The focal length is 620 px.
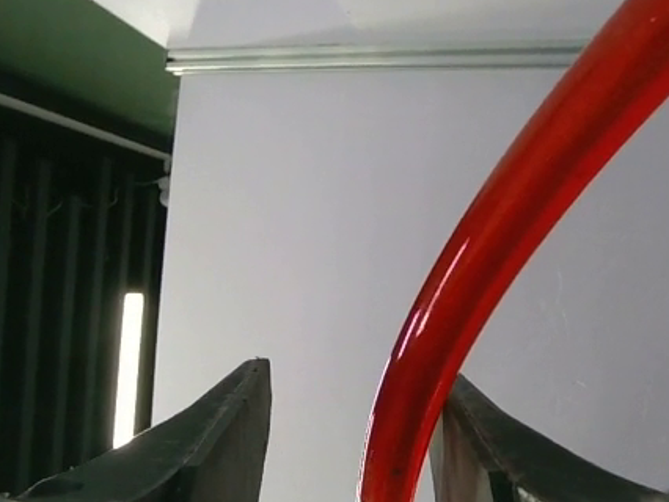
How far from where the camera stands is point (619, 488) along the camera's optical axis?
7.1cm

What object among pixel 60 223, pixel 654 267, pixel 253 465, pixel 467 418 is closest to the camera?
pixel 467 418

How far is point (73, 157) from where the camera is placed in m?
2.49

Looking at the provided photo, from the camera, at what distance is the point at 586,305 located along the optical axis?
32.13 inches

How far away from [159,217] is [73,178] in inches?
19.26

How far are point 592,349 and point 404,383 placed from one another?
2.584 feet

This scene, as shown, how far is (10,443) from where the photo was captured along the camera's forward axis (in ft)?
7.32

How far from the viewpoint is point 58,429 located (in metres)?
2.38

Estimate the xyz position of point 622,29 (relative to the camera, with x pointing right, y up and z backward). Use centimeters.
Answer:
(3.7, 2.8, -7.9)

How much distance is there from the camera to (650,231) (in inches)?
31.24

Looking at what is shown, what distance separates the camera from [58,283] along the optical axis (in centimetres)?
245.0

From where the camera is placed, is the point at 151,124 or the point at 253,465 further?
the point at 151,124

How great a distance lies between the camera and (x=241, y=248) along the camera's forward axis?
3.332ft

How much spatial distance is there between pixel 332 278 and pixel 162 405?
0.38 m

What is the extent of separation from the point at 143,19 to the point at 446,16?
1.476ft

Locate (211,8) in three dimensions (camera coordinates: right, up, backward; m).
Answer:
(-0.167, 0.328, -0.870)

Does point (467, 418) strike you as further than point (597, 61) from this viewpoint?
Yes

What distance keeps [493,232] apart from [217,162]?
98.7cm

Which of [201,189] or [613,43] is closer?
[613,43]

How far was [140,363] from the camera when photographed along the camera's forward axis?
2773 mm

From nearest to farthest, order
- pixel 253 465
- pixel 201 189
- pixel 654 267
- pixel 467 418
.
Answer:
1. pixel 467 418
2. pixel 253 465
3. pixel 654 267
4. pixel 201 189

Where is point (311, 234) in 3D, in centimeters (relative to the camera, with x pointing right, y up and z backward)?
(-3.5, 2.4, -96.9)
